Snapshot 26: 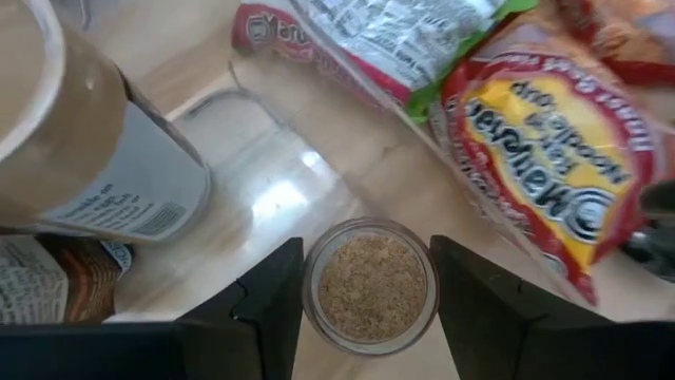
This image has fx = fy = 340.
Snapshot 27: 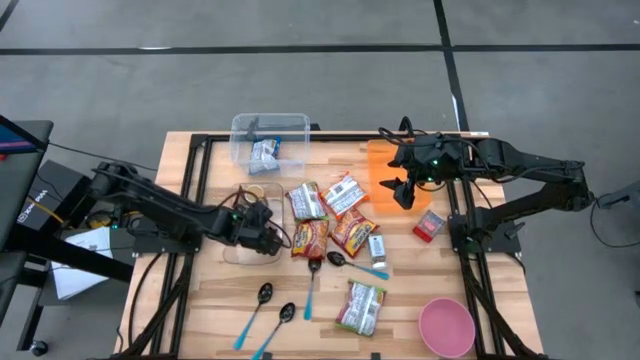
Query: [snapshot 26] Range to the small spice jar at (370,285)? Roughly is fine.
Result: 4 inches from the camera.
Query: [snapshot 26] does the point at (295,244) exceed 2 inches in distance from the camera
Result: Yes
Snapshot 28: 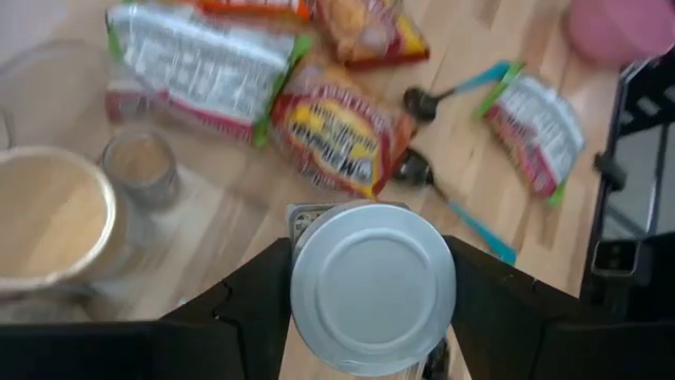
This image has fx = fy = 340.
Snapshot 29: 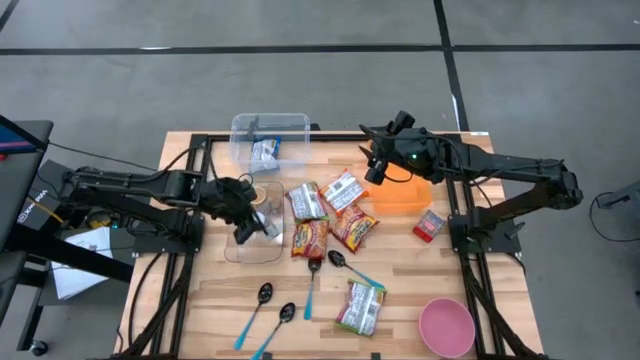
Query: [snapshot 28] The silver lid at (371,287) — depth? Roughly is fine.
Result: Around 4 inches.
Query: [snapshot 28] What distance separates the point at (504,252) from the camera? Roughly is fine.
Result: It's 14 inches away.
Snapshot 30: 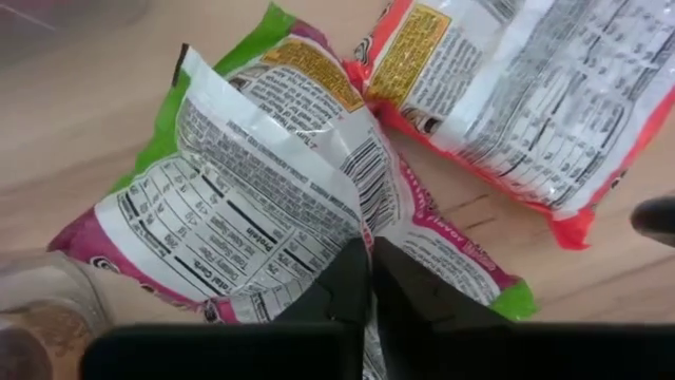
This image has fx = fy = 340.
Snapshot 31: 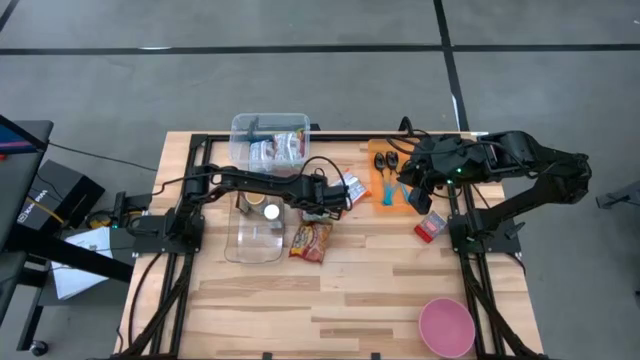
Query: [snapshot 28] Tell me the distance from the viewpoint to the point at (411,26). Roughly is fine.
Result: The depth is 13 inches.
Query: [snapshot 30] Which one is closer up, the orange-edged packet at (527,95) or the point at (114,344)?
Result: I'd say the point at (114,344).
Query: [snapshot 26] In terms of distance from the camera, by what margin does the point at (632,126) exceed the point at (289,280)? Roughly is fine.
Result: 3 inches more distance.
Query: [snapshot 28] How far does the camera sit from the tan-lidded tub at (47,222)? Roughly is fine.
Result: About 6 inches.
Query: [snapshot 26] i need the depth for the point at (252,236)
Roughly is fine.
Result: Around 7 inches.
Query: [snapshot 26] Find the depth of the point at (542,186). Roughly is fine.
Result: 6 inches from the camera.
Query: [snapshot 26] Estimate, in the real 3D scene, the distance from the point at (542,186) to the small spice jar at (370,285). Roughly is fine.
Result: Roughly 4 inches in a straight line.
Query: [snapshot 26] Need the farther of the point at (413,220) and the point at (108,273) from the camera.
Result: The point at (413,220) is further.
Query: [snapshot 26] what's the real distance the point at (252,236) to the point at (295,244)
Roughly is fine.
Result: My estimate is 3 inches.
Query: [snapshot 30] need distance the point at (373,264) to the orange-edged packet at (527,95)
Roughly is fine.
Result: My estimate is 3 inches.
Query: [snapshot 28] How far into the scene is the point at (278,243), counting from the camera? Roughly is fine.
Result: 4 inches from the camera.
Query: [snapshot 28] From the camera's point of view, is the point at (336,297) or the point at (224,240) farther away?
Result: The point at (224,240) is the more distant one.
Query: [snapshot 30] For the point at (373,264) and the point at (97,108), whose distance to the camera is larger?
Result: The point at (97,108) is further.
